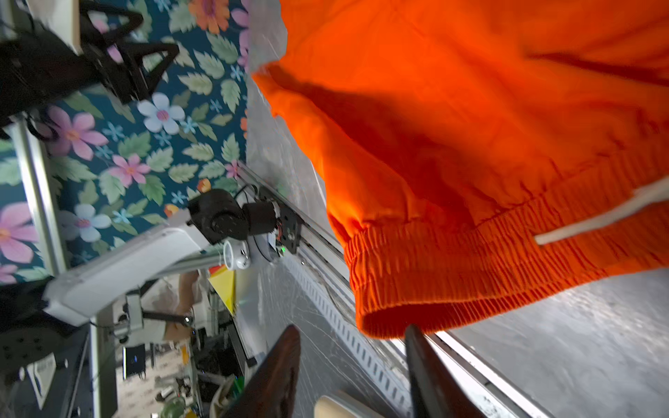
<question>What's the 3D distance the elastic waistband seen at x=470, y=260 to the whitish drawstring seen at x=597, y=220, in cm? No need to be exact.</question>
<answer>About 7 cm.</answer>
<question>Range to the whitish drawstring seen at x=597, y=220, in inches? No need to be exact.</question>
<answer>Roughly 5 in from the viewpoint.</answer>
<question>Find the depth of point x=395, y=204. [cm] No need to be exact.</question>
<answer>That's 17 cm.</answer>
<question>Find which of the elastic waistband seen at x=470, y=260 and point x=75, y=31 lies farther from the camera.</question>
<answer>Point x=75, y=31, by depth.</answer>
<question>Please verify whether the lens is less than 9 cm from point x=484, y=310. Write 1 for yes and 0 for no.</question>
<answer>0</answer>
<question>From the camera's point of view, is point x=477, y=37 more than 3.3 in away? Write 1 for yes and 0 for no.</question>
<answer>1</answer>
